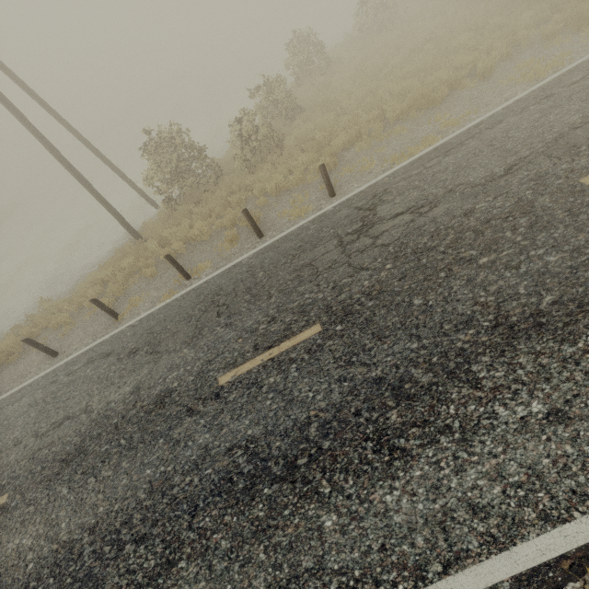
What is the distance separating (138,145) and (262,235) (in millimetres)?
32441

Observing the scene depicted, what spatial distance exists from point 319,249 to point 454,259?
2.88m

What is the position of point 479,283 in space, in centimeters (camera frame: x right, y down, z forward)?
(297, -17, 472)

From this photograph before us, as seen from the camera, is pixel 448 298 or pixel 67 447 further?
pixel 67 447

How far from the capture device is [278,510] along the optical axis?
3947mm

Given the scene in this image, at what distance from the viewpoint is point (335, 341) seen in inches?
203

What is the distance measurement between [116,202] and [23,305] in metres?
9.14

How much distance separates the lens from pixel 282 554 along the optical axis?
3.64 metres

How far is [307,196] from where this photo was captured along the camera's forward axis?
360 inches

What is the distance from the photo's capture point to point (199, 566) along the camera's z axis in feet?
12.9

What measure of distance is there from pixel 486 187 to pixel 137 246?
12.2m

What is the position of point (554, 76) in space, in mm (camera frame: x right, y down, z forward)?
(6659, -5575, 7543)

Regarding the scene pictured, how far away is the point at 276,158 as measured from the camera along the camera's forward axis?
1216cm

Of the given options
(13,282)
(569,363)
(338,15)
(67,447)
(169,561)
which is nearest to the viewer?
(569,363)

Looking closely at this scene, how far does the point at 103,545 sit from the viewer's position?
182 inches

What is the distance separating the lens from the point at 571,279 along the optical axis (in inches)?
165

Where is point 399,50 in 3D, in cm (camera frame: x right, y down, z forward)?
(500, -1158, 1396)

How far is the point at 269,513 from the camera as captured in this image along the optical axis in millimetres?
3971

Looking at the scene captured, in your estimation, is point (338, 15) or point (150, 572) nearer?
point (150, 572)

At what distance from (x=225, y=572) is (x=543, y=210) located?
731cm

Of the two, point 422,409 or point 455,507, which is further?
point 422,409

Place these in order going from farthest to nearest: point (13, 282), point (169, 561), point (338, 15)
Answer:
point (338, 15), point (13, 282), point (169, 561)

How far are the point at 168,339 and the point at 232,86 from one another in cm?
3438
